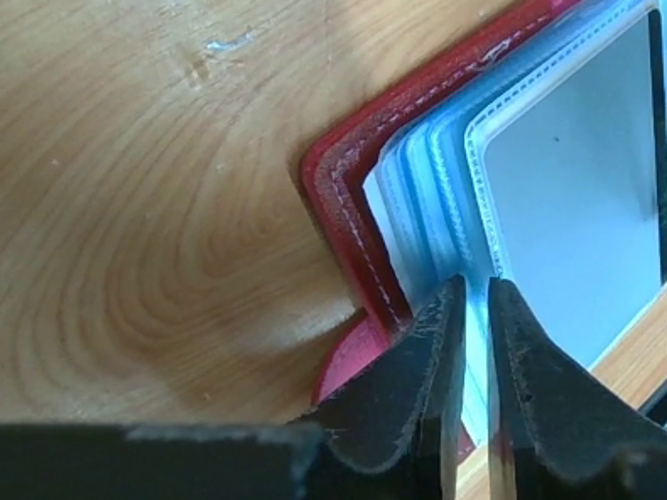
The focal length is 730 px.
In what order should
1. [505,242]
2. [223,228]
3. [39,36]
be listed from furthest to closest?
[505,242] > [223,228] > [39,36]

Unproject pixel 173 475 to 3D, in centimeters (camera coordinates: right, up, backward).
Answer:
(-0.7, -1.0, -3.4)

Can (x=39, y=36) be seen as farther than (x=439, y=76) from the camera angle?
No

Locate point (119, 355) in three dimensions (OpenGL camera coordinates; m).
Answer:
(-0.032, -0.016, -0.120)

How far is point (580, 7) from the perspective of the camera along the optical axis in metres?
0.133

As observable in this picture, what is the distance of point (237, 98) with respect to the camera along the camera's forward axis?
0.363 ft

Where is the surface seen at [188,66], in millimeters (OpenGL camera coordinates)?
(-19, 25, -104)

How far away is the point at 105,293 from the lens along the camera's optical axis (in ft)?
0.375

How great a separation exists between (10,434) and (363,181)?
0.091m

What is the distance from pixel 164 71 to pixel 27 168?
2.1 cm

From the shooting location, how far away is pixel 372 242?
0.429ft

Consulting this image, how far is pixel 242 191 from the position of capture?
0.119 m

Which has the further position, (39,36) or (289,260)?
(289,260)

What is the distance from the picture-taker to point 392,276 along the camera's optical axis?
0.137 m

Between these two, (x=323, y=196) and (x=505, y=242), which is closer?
(x=323, y=196)

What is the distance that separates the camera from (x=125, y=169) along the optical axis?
0.350ft

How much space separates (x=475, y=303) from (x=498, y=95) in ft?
0.142

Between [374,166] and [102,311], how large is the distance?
47mm

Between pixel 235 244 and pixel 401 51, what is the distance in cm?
4.2

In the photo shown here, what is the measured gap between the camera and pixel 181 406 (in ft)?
0.434

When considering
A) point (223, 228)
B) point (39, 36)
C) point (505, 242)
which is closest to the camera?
point (39, 36)

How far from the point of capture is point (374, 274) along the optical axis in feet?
0.443

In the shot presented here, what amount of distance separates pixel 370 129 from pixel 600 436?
0.067m
